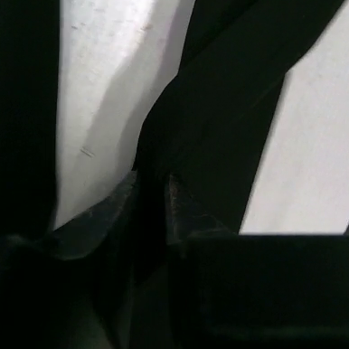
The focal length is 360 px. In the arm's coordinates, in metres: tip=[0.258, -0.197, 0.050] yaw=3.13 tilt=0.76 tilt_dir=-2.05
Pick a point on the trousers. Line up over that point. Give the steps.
Trousers: pixel (245, 57)
Spot straight below the gripper: (132, 163)
Offset right in the image ≈ 0.059 m
Offset up in the image ≈ 0.052 m
Image right, in the arm's axes = (cos(yaw), sin(yaw)) = (cos(3.13), sin(3.13)) = (-1.000, 0.012)
Image up, in the arm's axes = (-sin(yaw), cos(yaw)) = (-0.012, -1.000)
Move = offset right × image right + offset up × image up = 0.059 × (-1.000, 0.012) + 0.052 × (-0.012, -1.000) = (-0.060, -0.051) m
New position = tip + move = (0.258, -0.197) + (-0.060, -0.051) = (0.198, -0.248) m
Distance to move = √((-0.060)² + (-0.051)²) = 0.079 m
Lined up already (within 0.02 m)? 0.079 ≥ 0.02, so no
